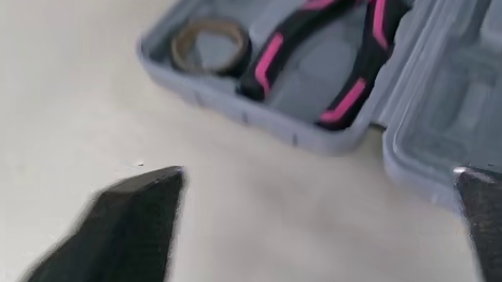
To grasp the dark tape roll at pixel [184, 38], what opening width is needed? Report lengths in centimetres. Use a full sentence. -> The width across the dark tape roll at pixel [184, 38] works out to 4.2 centimetres.
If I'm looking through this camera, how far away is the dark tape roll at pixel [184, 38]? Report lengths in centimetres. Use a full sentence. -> The dark tape roll at pixel [184, 38] appears at a camera distance of 22.1 centimetres.
